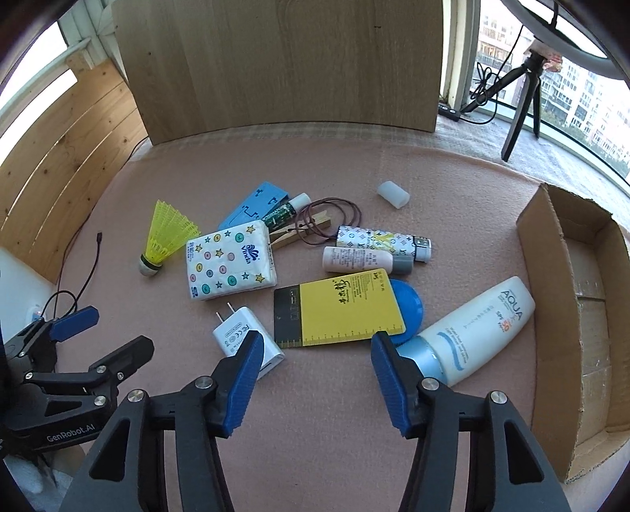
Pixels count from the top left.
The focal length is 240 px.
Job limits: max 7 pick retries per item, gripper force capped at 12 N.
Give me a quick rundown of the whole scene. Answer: A pile of small household items sits on a pinkish cloth, including a shuttlecock, a plug adapter, a tissue pack and several tubes. An open cardboard box is on the right, and black gripper parts with blue tips reach in from the bottom and left. Behind the cloth there's a wooden panel, and a tripod stands by a window with buildings outside.
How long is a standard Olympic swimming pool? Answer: 50 metres
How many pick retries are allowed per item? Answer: Up to 7 retries are allowed per item.
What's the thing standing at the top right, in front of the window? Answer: It's a black tripod.
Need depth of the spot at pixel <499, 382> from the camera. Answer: It's 6 in away.
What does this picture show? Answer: A wide-angle view of robot grippers in front of assorted small items on a pinkish cloth, with an open cardboard box beside them.
